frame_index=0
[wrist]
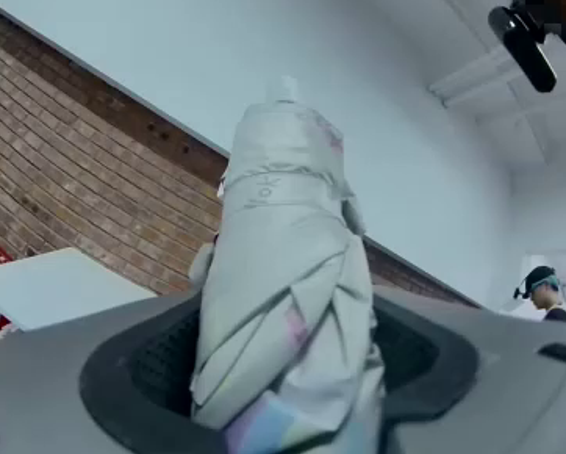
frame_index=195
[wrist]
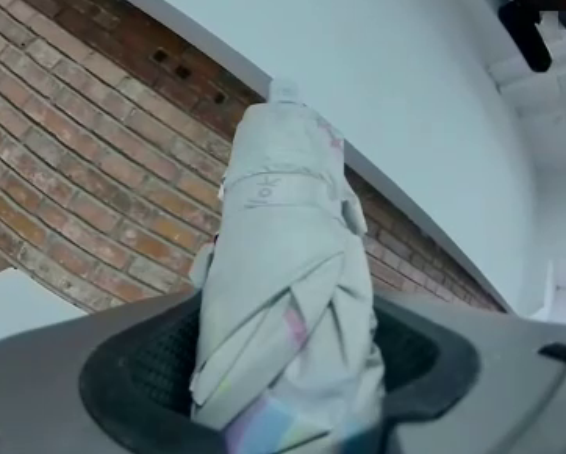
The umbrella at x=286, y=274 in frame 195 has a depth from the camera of 8.5 centimetres.
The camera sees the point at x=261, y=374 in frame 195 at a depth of 7.5 centimetres.
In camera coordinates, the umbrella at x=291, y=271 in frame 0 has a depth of 8.7 centimetres.
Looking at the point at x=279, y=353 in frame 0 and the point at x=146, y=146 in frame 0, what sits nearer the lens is the point at x=279, y=353 in frame 0.
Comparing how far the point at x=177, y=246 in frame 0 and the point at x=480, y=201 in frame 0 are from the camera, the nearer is the point at x=177, y=246 in frame 0.
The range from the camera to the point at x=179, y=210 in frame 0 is 101.8 centimetres.
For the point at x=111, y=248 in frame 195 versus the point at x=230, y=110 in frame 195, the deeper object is the point at x=230, y=110 in frame 195.
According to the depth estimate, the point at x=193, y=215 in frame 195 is 56.5 centimetres from the camera.
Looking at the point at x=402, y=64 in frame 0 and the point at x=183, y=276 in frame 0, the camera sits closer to the point at x=183, y=276 in frame 0.
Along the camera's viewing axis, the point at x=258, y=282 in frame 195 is 8.6 centimetres out.
